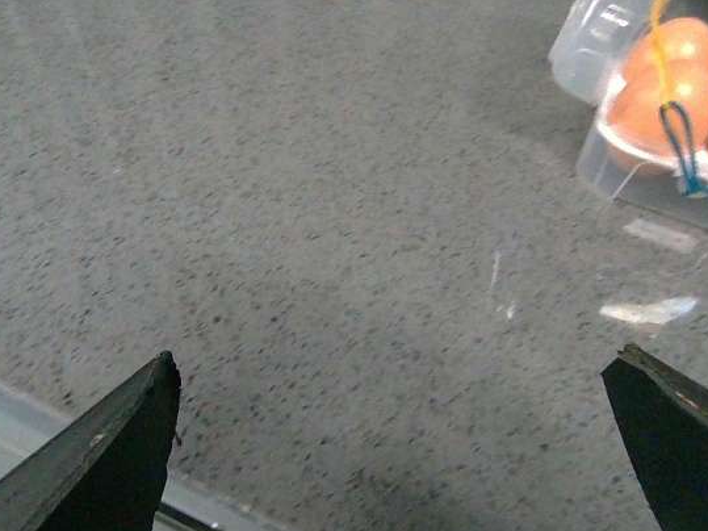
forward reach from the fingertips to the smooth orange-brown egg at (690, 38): 19 centimetres
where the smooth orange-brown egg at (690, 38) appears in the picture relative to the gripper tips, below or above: above
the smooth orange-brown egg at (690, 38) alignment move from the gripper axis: right: 16 centimetres, up: 4 centimetres
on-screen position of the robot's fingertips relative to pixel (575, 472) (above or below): above
